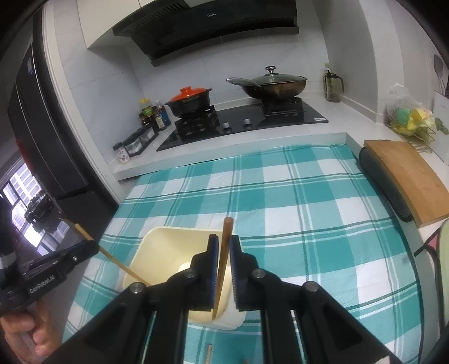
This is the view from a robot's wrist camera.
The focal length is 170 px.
The holder at (157, 246) is how far from the camera?
Options: 2.9 centimeters | 26.4 centimeters | 6.0 centimeters | 12.6 centimeters
Answer:
26.4 centimeters
At what distance from the camera does point (293, 237) appear?
Options: 14.9 centimeters | 66.7 centimeters | 7.0 centimeters | 31.5 centimeters
Answer:
31.5 centimeters
Find the distance between point (239, 138) and the camera.
Options: 86.9 centimeters | 128.8 centimeters | 58.6 centimeters
Answer:
58.6 centimeters
How much distance separates the camera from point (121, 215)?
Options: 53.3 centimeters | 107.4 centimeters
Answer:
53.3 centimeters
Range to point (304, 109)?
Options: 66.7 centimeters | 31.9 centimeters
Answer:
66.7 centimeters
Going by depth from the camera, is point (152, 237) the nearer one relative to point (171, 225)?
Options: Yes | No
Answer:
Yes
Say the depth of point (249, 211).
Options: 40.1 centimeters | 19.1 centimeters
Answer:
40.1 centimeters
Not the pixel distance, the real one: how far is point (171, 225) from the holder at (157, 246)?
Options: 17.2 centimeters | 36.0 centimeters
Answer:
17.2 centimeters
